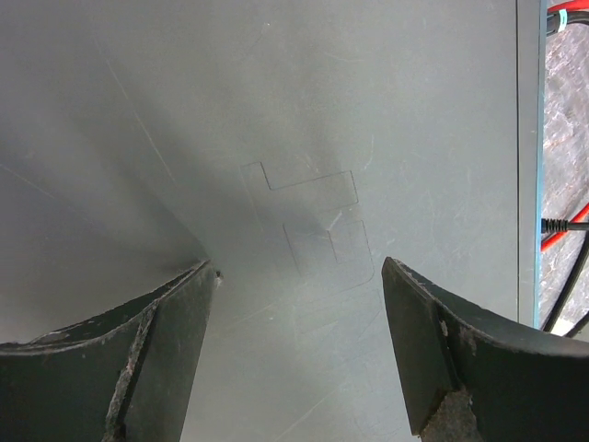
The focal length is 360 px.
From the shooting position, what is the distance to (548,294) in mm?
369

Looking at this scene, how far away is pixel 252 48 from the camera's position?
5.22 inches

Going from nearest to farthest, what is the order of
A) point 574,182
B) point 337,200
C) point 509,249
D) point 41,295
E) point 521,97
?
point 41,295
point 337,200
point 521,97
point 509,249
point 574,182

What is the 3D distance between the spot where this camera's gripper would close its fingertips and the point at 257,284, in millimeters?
27

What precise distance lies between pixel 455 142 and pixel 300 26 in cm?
9.8

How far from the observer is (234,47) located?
0.130 metres

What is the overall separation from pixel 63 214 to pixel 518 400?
0.143 m

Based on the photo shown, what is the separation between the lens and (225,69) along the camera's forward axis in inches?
5.19

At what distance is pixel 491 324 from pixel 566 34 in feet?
0.933

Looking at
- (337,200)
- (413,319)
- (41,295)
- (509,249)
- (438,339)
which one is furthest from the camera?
(509,249)

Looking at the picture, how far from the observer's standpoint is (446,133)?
18.0 centimetres

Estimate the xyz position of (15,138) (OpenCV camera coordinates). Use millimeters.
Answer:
(-93, -27, 116)

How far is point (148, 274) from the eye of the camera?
14.7 cm

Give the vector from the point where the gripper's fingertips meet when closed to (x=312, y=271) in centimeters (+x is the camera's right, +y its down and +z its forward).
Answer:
(0.8, 0.5, 2.7)

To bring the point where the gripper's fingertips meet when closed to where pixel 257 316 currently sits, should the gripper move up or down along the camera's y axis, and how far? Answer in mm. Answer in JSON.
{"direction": "down", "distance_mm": 26}

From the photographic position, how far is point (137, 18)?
0.117m

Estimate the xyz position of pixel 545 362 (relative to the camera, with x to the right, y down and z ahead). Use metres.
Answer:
(0.035, 0.020, 0.051)

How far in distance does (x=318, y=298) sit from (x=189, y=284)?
8.4cm

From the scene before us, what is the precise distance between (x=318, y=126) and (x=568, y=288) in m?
0.376

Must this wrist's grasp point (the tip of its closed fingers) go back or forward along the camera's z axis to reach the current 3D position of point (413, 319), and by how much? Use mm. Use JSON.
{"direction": "back", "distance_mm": 40}

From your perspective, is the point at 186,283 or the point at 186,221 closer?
the point at 186,283

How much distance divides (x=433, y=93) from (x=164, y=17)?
0.119m

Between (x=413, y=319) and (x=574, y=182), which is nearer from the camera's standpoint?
(x=413, y=319)

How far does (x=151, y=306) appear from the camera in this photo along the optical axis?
9.4 centimetres

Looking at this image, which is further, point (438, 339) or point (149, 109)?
point (149, 109)

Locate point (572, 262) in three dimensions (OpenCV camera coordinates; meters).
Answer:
(0.283, 0.042, 0.370)

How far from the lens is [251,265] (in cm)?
16.3
